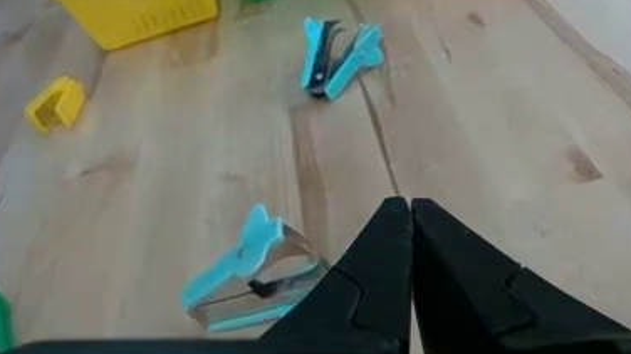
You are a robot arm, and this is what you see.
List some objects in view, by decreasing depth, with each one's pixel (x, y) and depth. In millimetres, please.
1. metal binder clip: [323, 74]; 311 mm
2. metal binder clip: [272, 267]; 187 mm

